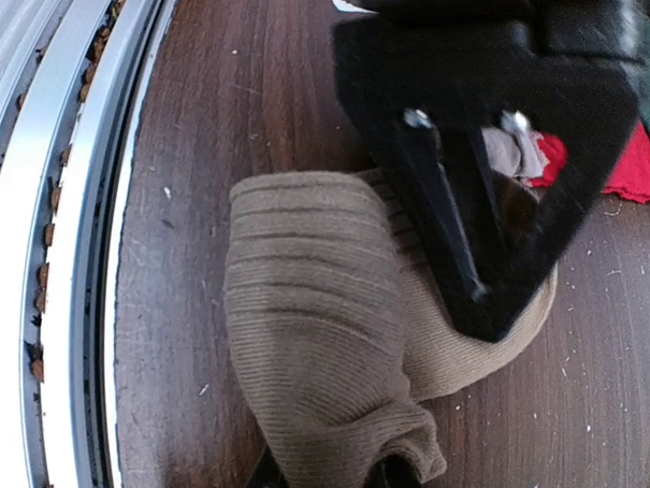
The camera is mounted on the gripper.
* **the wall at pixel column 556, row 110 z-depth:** Can't see any wall.
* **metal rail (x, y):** column 54, row 255
